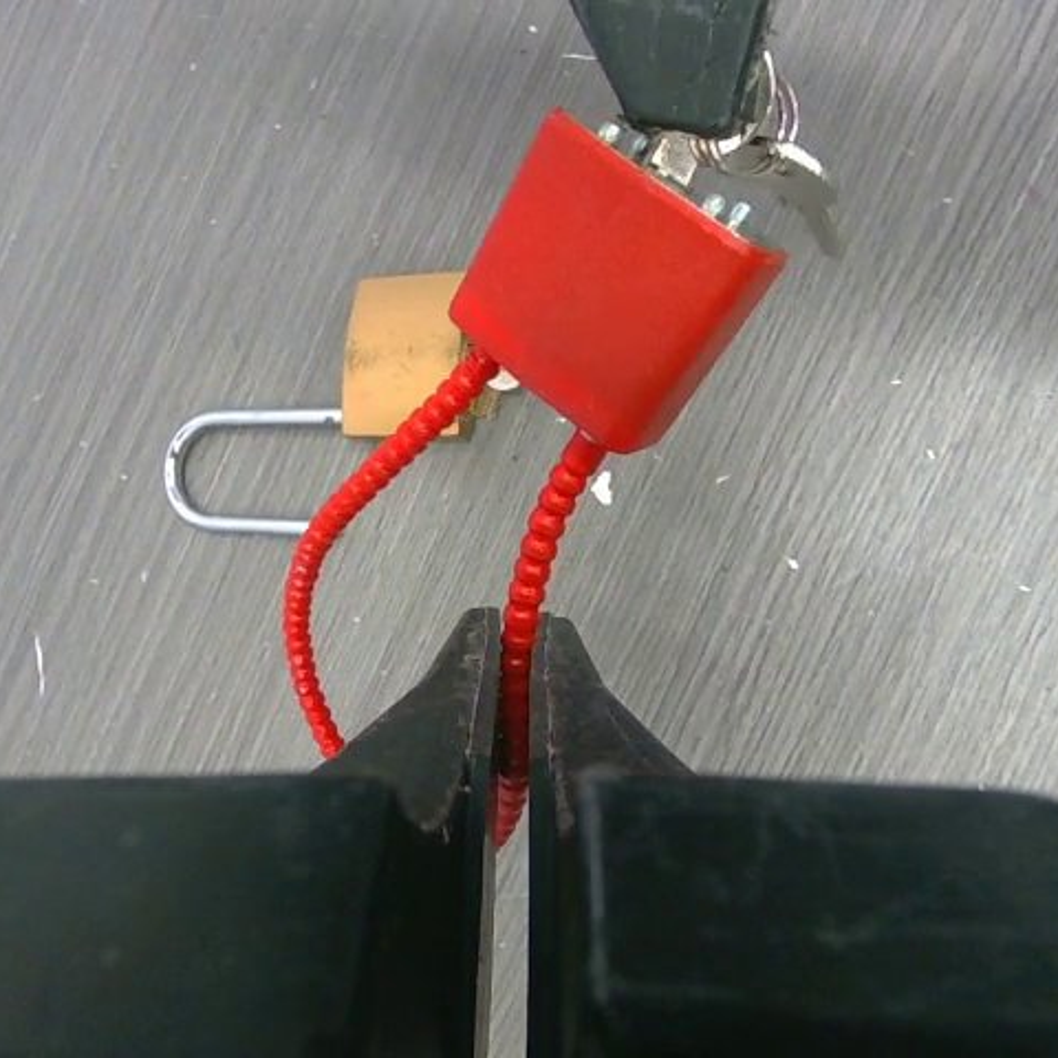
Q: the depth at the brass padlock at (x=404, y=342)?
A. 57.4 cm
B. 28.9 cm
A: B. 28.9 cm
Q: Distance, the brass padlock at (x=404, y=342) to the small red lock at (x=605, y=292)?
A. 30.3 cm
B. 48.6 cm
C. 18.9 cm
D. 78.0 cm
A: C. 18.9 cm
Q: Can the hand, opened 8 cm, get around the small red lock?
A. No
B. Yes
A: B. Yes
